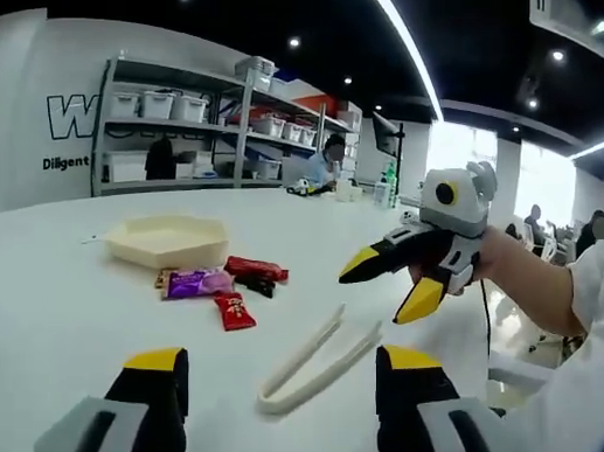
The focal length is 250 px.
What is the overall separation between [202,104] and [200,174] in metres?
0.742

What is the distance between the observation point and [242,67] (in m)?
2.458

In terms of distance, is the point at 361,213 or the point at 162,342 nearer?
the point at 162,342

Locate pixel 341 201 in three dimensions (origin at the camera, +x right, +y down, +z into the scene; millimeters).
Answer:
(212, -132, 1305)

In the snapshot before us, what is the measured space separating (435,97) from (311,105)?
223.3 centimetres

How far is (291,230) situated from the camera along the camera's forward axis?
57.8cm

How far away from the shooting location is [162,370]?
0.233 ft

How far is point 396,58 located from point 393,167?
9.659ft

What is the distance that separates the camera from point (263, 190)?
52.75 inches

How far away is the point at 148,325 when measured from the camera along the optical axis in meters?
0.179

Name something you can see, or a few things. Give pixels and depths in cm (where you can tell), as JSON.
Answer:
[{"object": "cream hexagonal container", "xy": [165, 242], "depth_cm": 36.8}, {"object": "white table", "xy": [30, 312]}, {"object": "purple packet", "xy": [194, 283], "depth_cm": 24.5}]

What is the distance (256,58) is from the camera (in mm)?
2343

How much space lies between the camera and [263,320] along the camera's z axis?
0.739ft

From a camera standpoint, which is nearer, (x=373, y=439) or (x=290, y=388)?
(x=373, y=439)

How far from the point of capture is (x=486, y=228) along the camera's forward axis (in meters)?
0.221

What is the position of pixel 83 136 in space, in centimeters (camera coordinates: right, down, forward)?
(-209.3, -94.0, 157.7)

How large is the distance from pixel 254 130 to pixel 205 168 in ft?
3.001

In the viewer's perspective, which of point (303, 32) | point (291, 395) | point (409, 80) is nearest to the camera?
point (291, 395)
